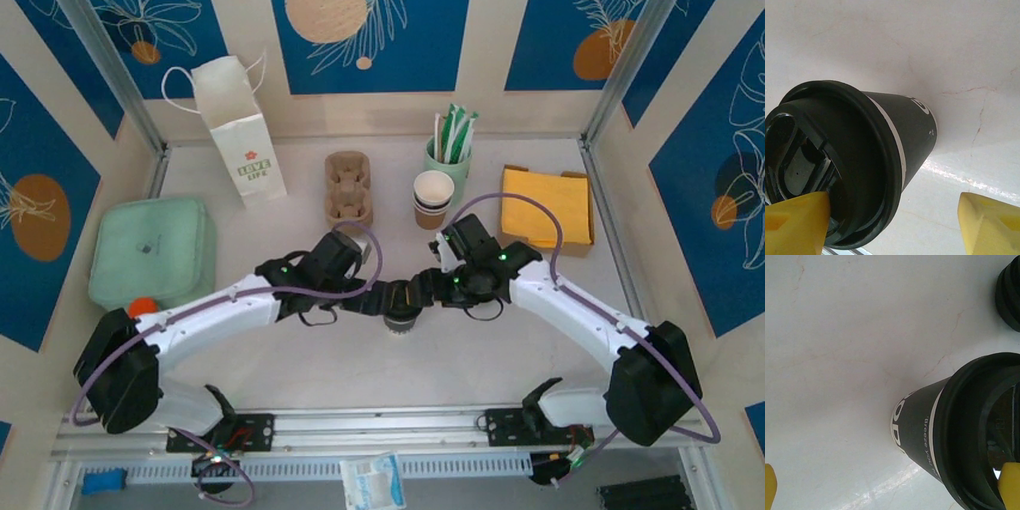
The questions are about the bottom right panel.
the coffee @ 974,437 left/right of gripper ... right
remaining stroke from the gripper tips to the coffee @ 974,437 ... 0.8 cm
